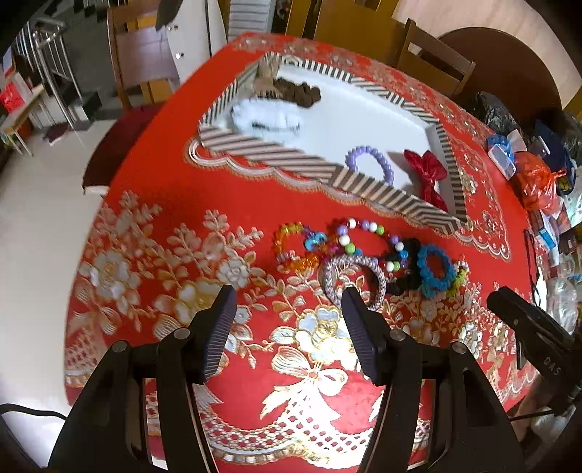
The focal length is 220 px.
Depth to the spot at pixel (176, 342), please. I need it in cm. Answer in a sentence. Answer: The estimated depth of the spot at pixel (176, 342) from the camera is 6.9 centimeters.
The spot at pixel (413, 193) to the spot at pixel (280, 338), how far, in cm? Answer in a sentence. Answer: As the crow flies, the spot at pixel (413, 193) to the spot at pixel (280, 338) is 23.3 centimeters.
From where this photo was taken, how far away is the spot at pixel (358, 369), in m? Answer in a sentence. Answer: The estimated depth of the spot at pixel (358, 369) from the camera is 0.169 meters.
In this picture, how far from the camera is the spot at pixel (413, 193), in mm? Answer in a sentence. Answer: From the lens, the spot at pixel (413, 193) is about 253 millimeters away.
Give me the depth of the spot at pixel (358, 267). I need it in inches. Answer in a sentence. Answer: In this image, the depth of the spot at pixel (358, 267) is roughly 8.0 inches.
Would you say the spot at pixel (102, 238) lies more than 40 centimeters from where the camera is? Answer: no
